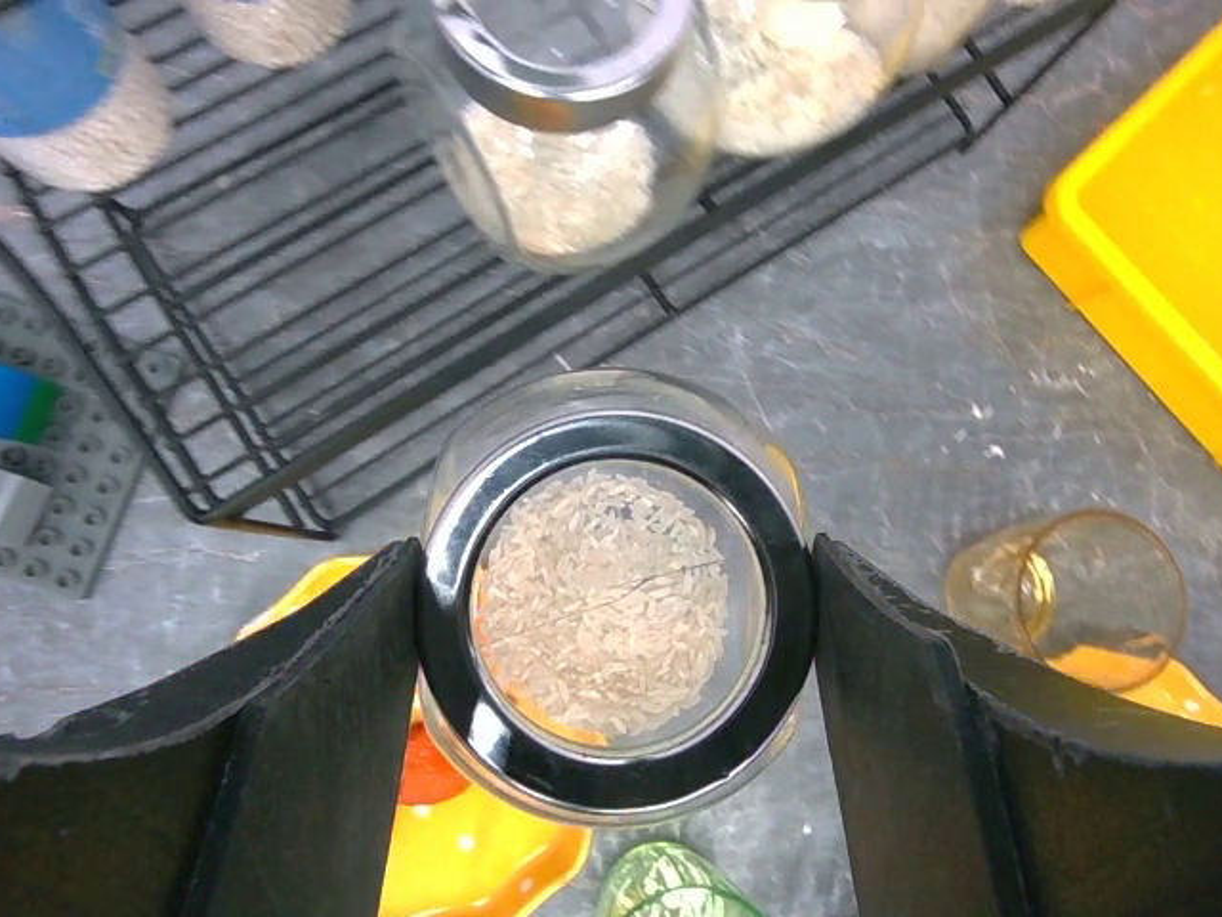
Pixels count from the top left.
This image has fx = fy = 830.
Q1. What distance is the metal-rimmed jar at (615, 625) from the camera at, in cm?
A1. 13.6

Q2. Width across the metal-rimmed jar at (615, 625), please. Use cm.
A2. 6.4

